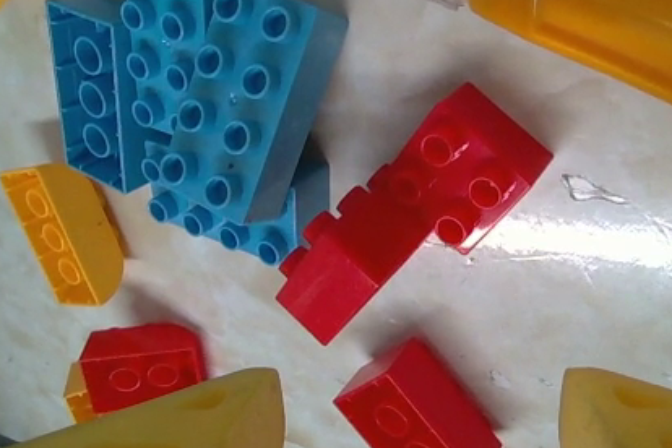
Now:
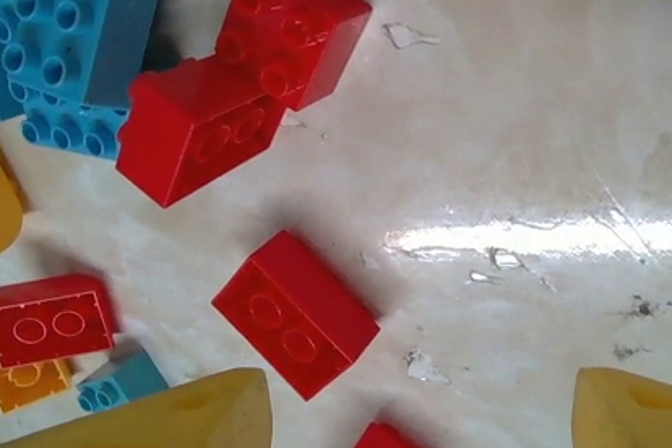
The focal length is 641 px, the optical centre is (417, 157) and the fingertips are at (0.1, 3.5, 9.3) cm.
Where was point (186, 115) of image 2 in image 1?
[370, 275]
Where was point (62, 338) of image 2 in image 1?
[155, 388]
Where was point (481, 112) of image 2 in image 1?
[655, 274]
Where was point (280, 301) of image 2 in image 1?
[407, 414]
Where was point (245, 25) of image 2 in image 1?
[425, 168]
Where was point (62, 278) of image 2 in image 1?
[157, 328]
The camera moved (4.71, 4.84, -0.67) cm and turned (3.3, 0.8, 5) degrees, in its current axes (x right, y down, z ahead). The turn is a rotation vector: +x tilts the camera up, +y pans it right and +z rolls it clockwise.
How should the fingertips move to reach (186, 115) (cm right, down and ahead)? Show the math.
Match in image 1: (370, 275)
Lens distortion: small
With the camera's turn undone = (370, 275) rotated by (-3.3, -0.8, -5) degrees = (373, 318)
Parallax in y = 318 − 115 = 203 px
Pixels from centre = 318 − 157 = 161 px
Depth = (focal length × move down − pixels from centre × move ahead) / parallax = (641 × 4.84 − 161 × (-0.67)) / 203 = (3102.44 − (-107.87)) / 203 = 3210.31 / 203 = 15.8 cm
Right of the camera = (x − centre x) × depth / focal length = (186 − 417) × 15.8 / 641 = -5.7 cm
Down from the camera = (y − centre y) × depth / focal length = (115 − 157) × 15.8 / 641 = -1.0 cm
From the fingertips = (right, down, depth) − fingertips = (-5.7, -1.0, 15.8) − (0.1, 3.5, 9.3) = (-5.8, -4.5, 6.5) cm
Would the fingertips close on that exact spot? no
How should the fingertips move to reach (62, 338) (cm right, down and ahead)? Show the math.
Match in image 1: (155, 388)
Lens distortion: small
With the camera's turn undone = (155, 388) rotated by (-3.3, -0.8, -5) degrees = (162, 455)
Parallax in y = 455 − 338 = 117 px
Pixels from centre = 455 − 157 = 298 px
Depth = (focal length × move down − pixels from centre × move ahead) / parallax = (641 × 4.84 − 298 × (-0.67)) / 117 = (3102.44 − (-199.66)) / 117 = 3302.1 / 117 = 28.2 cm
Right of the camera ≈ -15.8 cm
Down from the camera ≈ 8.0 cm
From the fingertips = (right, down, depth) − fingertips = (-15.8, 8.0, 28.2) − (0.1, 3.5, 9.3) = (-15.9, 4.5, 18.9) cm
Would the fingertips close on that exact spot? no
